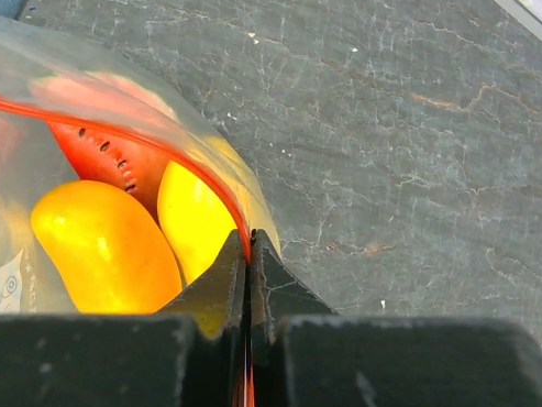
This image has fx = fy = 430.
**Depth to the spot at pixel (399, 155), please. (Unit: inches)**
17.7 inches

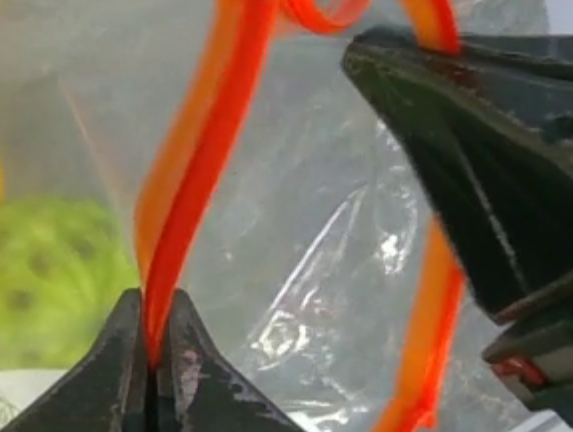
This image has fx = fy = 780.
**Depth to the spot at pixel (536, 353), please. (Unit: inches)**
6.8 inches

